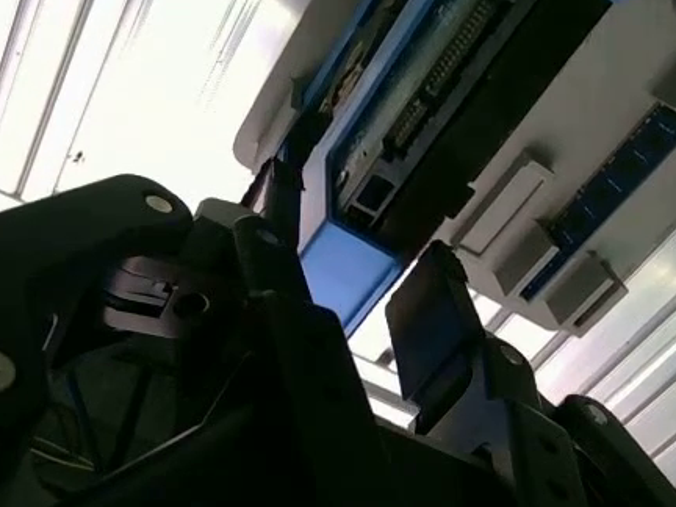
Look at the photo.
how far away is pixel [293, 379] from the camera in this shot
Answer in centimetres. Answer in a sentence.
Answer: From where the picture was taken, pixel [293, 379] is about 8.1 cm away.
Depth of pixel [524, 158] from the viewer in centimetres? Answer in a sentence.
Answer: The depth of pixel [524, 158] is 29.1 cm.
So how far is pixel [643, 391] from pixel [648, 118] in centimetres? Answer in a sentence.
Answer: Taking depth into account, pixel [643, 391] and pixel [648, 118] are 18.2 cm apart.
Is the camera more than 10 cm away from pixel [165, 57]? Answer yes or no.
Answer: yes
